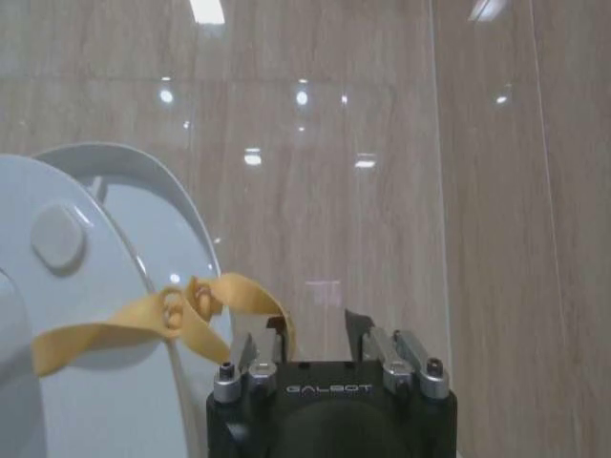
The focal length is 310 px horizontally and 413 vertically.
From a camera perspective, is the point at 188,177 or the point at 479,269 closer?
the point at 479,269

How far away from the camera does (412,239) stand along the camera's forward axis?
522 millimetres

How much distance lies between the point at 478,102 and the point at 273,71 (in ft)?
1.196

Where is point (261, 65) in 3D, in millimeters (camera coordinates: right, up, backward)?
(-94, 245, -606)

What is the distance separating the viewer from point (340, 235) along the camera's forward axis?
1.734 ft

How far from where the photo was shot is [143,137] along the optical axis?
1.898ft

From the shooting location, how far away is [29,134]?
0.572 meters

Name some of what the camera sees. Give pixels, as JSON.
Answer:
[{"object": "yellow ribbon", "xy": [162, 315]}]

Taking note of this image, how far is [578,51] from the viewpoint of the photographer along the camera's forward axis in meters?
0.296

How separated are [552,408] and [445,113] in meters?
0.391

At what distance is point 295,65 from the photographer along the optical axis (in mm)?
604

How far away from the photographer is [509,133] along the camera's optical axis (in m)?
0.398

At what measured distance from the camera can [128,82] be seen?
59.7 centimetres

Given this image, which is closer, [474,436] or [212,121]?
[474,436]

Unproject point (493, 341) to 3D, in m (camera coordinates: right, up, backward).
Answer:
(0.264, -0.118, -0.439)

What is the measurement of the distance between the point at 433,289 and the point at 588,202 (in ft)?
0.791

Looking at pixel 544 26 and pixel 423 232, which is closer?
pixel 544 26

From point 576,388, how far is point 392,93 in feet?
1.421
